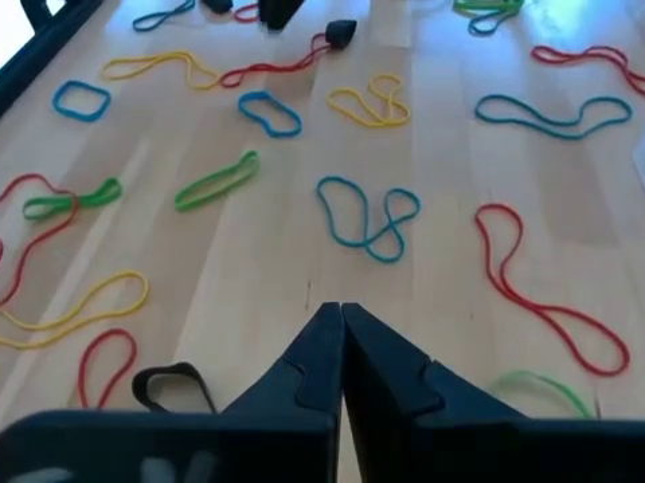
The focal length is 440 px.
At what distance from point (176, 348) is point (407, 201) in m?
0.195

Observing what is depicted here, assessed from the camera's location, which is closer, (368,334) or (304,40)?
(368,334)

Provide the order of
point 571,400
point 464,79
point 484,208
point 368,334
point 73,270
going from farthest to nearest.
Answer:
1. point 464,79
2. point 484,208
3. point 73,270
4. point 571,400
5. point 368,334

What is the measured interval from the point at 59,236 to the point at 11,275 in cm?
4.1

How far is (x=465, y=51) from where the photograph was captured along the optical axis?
46.4cm

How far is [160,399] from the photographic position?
0.238 meters

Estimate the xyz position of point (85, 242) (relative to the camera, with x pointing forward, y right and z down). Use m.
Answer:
(0.301, -0.172, 0.000)

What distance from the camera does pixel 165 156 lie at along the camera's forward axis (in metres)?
0.358

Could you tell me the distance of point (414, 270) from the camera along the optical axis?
29.6cm

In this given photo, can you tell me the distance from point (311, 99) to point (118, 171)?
0.185 meters

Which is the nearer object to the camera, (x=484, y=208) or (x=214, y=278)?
(x=214, y=278)

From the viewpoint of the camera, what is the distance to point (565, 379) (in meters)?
0.254

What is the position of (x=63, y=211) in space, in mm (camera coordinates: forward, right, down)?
(318, -199, -23)

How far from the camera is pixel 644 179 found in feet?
1.157

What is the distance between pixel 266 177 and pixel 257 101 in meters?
0.103

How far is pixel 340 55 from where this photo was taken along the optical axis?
45.6cm

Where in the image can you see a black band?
(172, 389)

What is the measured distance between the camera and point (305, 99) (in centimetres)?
41.0
